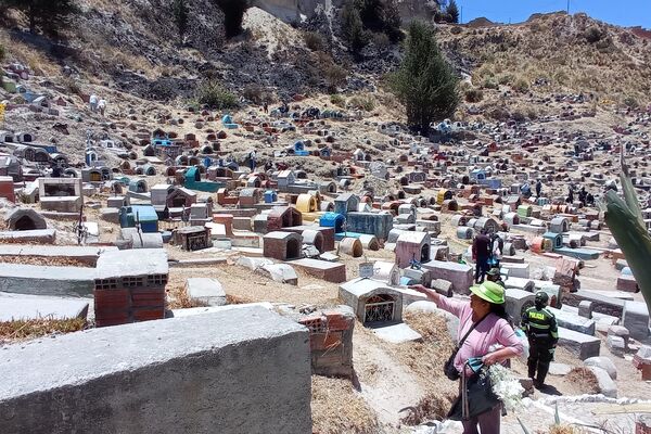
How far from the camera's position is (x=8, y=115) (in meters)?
22.9

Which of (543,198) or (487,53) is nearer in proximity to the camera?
(543,198)

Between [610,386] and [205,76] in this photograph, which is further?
[205,76]

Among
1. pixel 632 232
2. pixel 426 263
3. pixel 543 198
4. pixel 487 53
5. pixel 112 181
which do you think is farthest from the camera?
pixel 487 53

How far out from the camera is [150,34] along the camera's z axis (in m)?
44.7

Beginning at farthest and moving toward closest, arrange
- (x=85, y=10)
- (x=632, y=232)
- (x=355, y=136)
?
(x=85, y=10) > (x=355, y=136) > (x=632, y=232)

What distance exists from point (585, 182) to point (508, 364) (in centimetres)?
2442

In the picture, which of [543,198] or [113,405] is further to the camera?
[543,198]

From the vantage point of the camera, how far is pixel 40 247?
6.33 metres

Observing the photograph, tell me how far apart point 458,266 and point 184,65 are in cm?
3658

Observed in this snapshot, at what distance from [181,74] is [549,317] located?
3900cm

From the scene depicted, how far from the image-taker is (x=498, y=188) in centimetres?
2606

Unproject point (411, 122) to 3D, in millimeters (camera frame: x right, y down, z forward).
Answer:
(6553, -7212, 42188)

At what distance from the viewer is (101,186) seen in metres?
18.2

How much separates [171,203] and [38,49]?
2438 centimetres

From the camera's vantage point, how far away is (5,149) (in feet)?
63.8

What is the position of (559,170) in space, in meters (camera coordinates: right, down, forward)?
(12.97, -2.56, 30.81)

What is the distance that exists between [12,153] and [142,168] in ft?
15.1

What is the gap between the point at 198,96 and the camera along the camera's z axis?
37969 millimetres

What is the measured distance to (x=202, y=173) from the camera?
2241 centimetres

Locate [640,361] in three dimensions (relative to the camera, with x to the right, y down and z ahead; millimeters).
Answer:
(4904, 2254, 8641)

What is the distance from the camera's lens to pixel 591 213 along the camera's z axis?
22.4m

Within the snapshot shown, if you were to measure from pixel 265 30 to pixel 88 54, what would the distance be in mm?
20336
